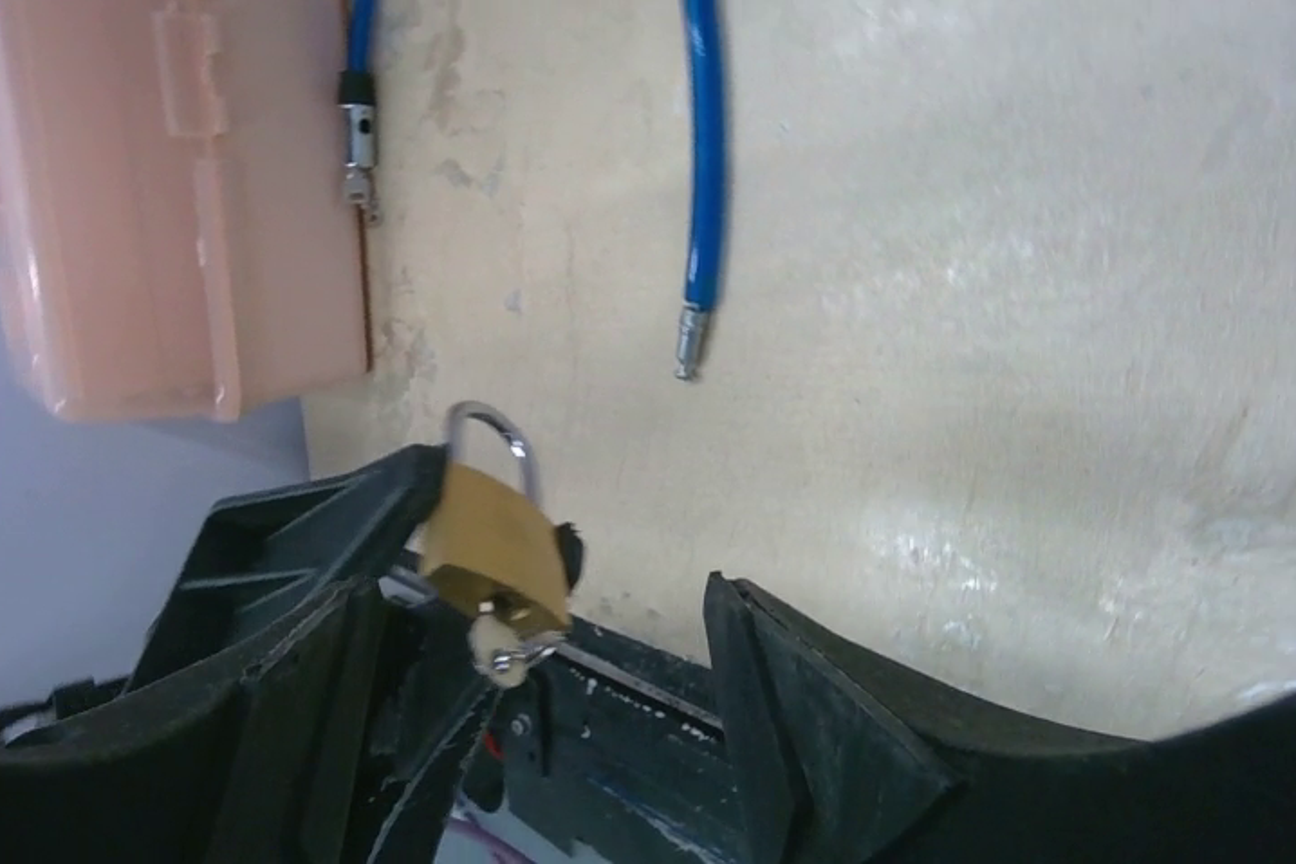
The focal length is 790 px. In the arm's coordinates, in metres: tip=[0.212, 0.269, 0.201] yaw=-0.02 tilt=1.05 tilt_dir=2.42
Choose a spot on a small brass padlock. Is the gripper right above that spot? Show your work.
Small brass padlock: at (493, 570)
Where the gripper would land: (994, 446)
Offset right in the image ≈ -0.015 m
Offset up in the image ≈ -0.002 m
Image right, in the arm's axes = (cos(yaw), sin(yaw)) = (cos(-0.02), sin(-0.02)) = (1.000, -0.020)
Image up, in the arm's axes = (-sin(yaw), cos(yaw)) = (0.020, 1.000)
Move = offset right × image right + offset up × image up = -0.015 × (1.000, -0.020) + (-0.002) × (0.020, 1.000) = (-0.015, -0.002) m
New position = tip + move = (0.212, 0.269) + (-0.015, -0.002) = (0.197, 0.267) m
Distance to move = √((-0.015)² + (-0.002)²) = 0.015 m
Lined up (within 0.02 m)? 0.015 < 0.02, so yes
